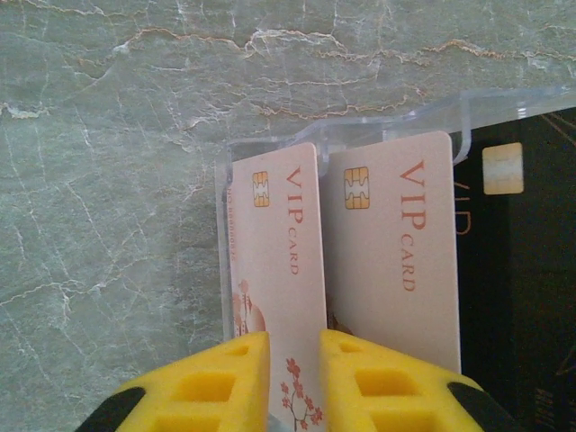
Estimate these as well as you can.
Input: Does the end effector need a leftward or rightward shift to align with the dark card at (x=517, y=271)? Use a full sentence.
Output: In the photo, the dark card at (x=517, y=271) is found to the right of the gripper.
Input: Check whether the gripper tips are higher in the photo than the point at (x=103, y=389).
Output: Yes.
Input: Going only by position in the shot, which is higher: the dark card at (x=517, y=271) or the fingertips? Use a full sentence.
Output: The dark card at (x=517, y=271) is higher in the shot.
